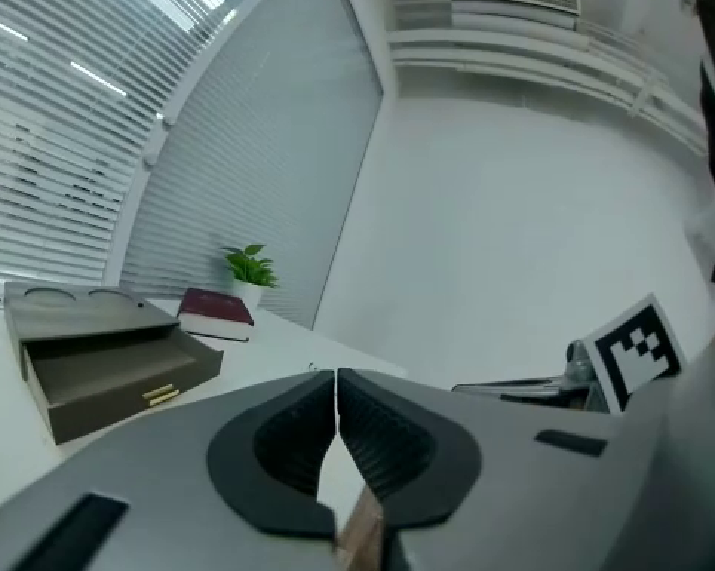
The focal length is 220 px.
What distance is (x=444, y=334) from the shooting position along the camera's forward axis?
51.25 inches

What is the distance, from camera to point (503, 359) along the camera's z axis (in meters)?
1.23

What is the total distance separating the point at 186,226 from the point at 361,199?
1.11m

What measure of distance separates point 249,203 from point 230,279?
268mm

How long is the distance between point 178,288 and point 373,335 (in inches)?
42.30

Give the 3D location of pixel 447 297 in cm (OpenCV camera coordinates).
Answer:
(53.7, 7.5, 130.8)

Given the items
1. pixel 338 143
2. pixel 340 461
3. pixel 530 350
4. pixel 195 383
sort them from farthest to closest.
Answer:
pixel 530 350, pixel 338 143, pixel 195 383, pixel 340 461

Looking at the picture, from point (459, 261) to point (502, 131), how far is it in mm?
1104

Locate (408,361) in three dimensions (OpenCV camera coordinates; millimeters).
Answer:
(313, 462, 1333)

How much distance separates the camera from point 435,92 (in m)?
1.48

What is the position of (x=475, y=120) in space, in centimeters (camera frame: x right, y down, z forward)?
(93.3, -123.9, 136.9)

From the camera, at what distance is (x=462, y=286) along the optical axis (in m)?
1.29

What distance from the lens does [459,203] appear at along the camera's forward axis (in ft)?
4.36

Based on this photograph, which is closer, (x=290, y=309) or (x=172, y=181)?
(x=172, y=181)

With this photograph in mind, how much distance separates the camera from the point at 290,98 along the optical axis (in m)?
0.66

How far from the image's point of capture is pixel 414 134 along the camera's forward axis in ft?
4.76

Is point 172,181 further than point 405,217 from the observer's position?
No

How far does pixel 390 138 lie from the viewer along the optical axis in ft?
4.88

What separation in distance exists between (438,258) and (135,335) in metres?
1.38

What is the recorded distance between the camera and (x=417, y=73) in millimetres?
1546

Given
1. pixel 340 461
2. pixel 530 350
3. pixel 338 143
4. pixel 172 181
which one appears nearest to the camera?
pixel 340 461

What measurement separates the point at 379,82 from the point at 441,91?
2.118ft

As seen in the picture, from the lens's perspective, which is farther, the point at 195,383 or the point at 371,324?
the point at 371,324
